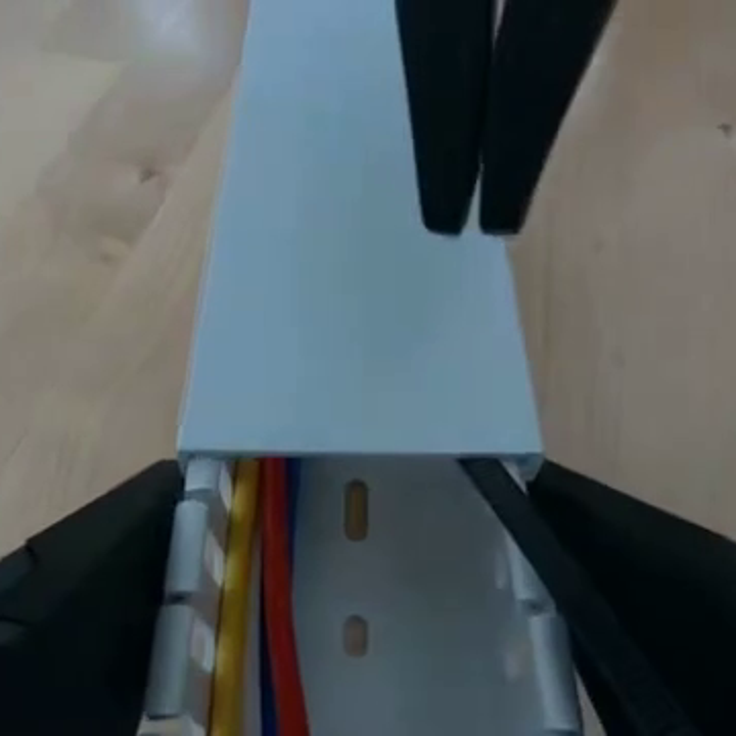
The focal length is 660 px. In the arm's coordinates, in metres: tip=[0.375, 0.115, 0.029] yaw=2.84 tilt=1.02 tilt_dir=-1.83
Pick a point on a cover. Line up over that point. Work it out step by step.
Cover: pixel (356, 266)
Spot straight below the gripper: (362, 489)
Gap right in the picture: about 0.001 m
Gap up in the picture: about 0.027 m
Picture right, in the arm's axes = (cos(yaw), sin(yaw)) = (cos(2.84), sin(2.84)) = (-0.955, 0.297)
Picture up, in the arm's axes = (-sin(yaw), cos(yaw)) = (-0.297, -0.955)
Move = gap right * picture right + gap up * picture up = 0.001 * (-0.955, 0.297) + 0.027 * (-0.297, -0.955) = (-0.009, -0.025) m
New position = tip + move = (0.375, 0.115) + (-0.009, -0.025) = (0.366, 0.090) m
Distance to move = sqrt((-0.009)^2 + (-0.025)^2) = 0.027 m
Already lined up (within 0.02 m)? 0.027 >= 0.02, so no
